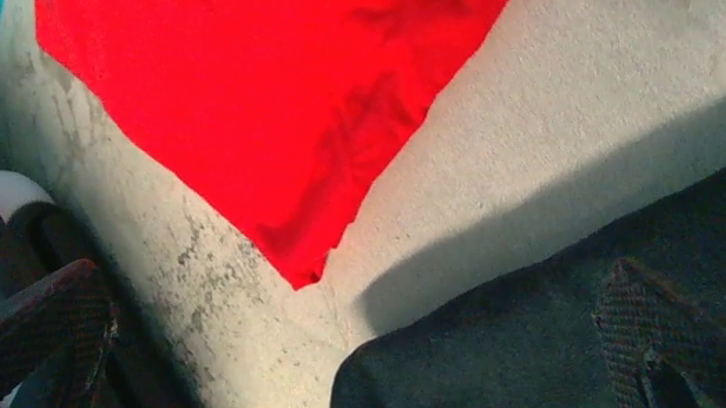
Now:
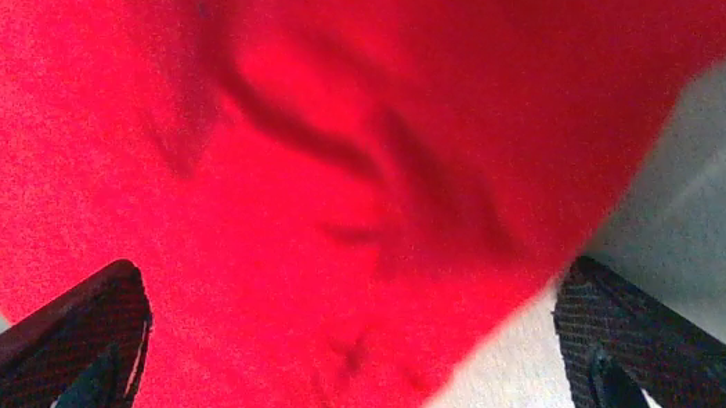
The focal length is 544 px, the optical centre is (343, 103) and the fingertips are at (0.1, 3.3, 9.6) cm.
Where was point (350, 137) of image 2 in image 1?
out of view
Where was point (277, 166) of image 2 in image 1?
out of view
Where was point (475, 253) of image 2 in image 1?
[445, 19]
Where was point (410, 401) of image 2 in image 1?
[400, 134]
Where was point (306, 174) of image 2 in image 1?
out of view
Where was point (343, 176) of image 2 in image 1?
out of view
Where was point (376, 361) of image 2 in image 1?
[382, 104]
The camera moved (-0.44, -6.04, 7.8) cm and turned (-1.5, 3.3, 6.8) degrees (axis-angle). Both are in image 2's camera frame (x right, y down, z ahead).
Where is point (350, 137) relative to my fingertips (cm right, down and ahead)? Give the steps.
Same point in image 1: out of view, so can't triangulate
Estimated depth ≈ 10.1 cm
Right of the camera = (x − centre x) × depth / focal length = (350 − 343) × 10.1 / 544 = 0.1 cm
Down from the camera = (y − centre y) × depth / focal length = (137 − 103) × 10.1 / 544 = 0.6 cm
Offset = (right, down, depth) − fingertips = (0.1, 0.6, 10.1) − (0.1, 3.3, 9.6) = (0.0, -2.7, 0.5) cm
Would closing now pinch that exact spot? no
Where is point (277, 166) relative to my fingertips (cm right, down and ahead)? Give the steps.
Same point in image 1: out of view, so can't triangulate
Estimated depth ≈ 11.2 cm
Right of the camera = (x − centre x) × depth / focal length = (277 − 343) × 11.2 / 544 = -1.4 cm
Down from the camera = (y − centre y) × depth / focal length = (166 − 103) × 11.2 / 544 = 1.3 cm
Offset = (right, down, depth) − fingertips = (-1.4, 1.3, 11.2) − (0.1, 3.3, 9.6) = (-1.5, -2.0, 1.6) cm
Would closing now pinch that exact spot? no
